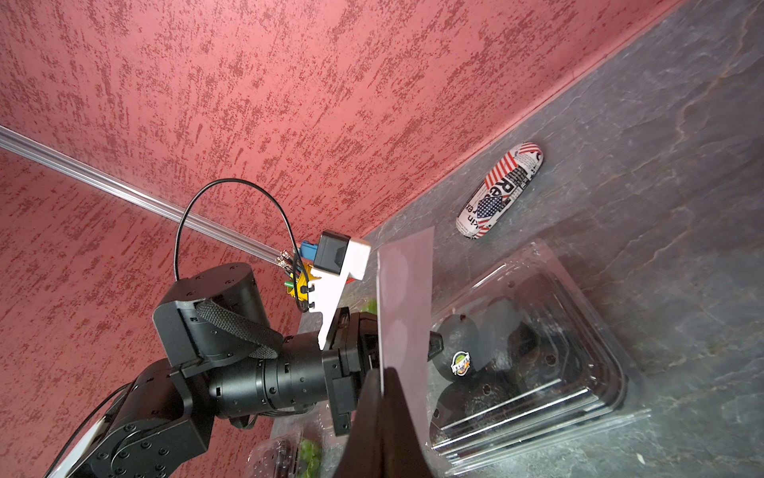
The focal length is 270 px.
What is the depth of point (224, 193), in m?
0.763
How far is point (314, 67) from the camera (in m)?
0.464
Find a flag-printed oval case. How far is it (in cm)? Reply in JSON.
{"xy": [499, 191], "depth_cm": 39.8}
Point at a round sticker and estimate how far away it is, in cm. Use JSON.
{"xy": [460, 363], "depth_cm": 27.5}
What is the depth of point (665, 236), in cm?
25.6
